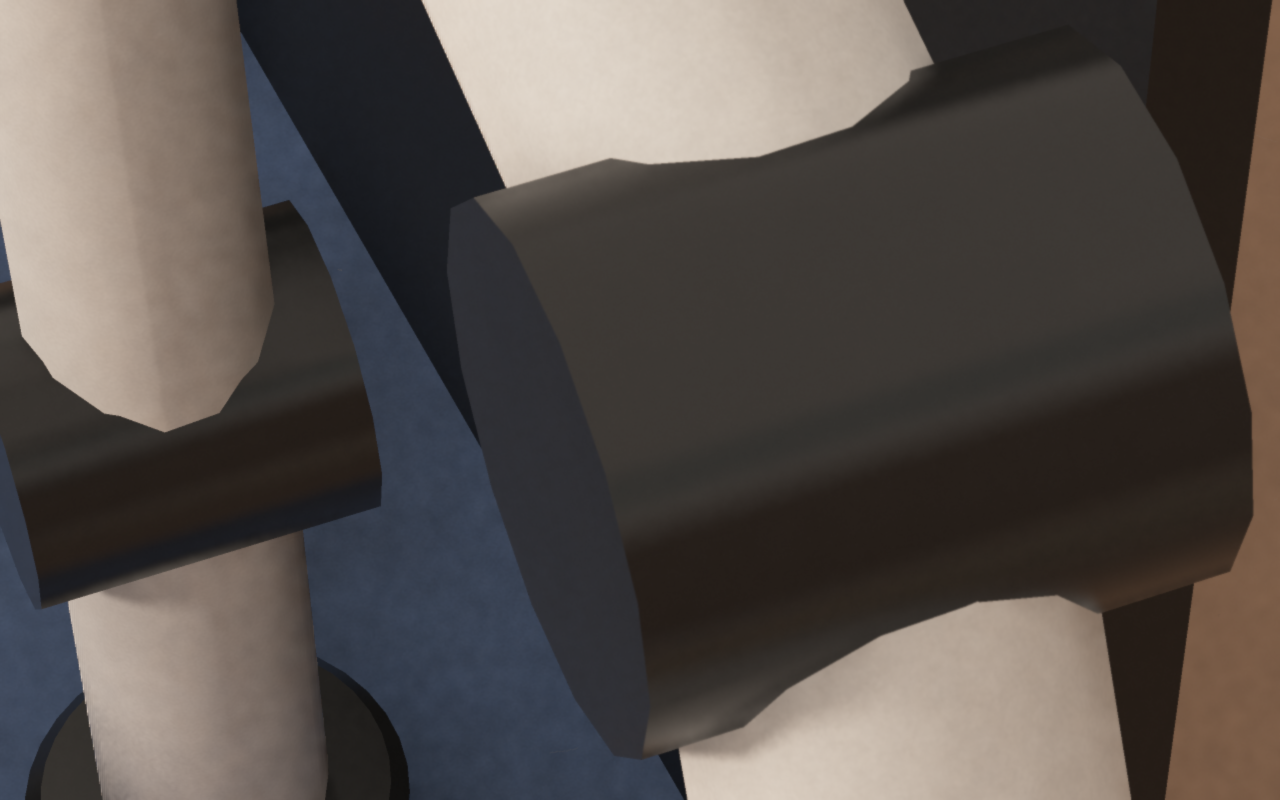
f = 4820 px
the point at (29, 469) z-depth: 92.9 centimetres
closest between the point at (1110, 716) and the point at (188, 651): the point at (1110, 716)
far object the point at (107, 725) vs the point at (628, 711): the point at (107, 725)
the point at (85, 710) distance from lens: 108.6 centimetres
